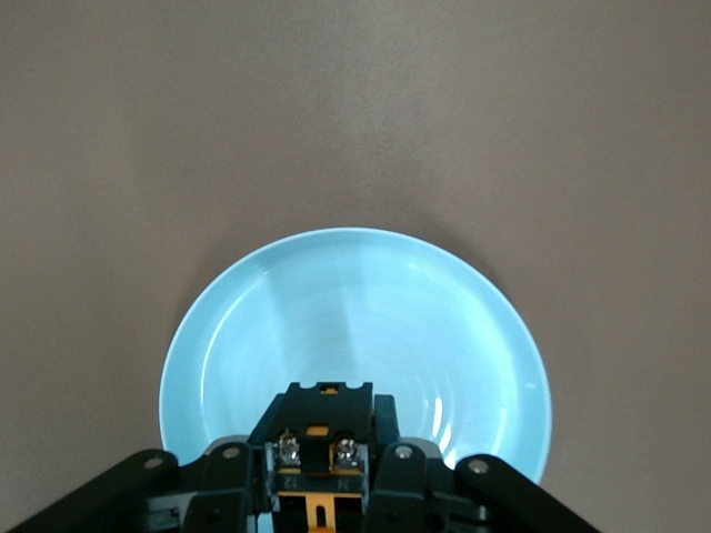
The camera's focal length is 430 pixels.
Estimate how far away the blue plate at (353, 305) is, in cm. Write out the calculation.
Actual size ≈ 17.0 cm
Edge pixels: (173, 341), (540, 359)
Size in the image = sqrt((540 - 173)^2 + (359 - 341)^2) = 367 px
Depth = focal length * actual size / size in the image = 430 * 17.0 / 367 = 19.9 cm
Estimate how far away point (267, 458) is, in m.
0.12
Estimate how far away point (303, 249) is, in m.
0.20
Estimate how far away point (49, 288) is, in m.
0.22
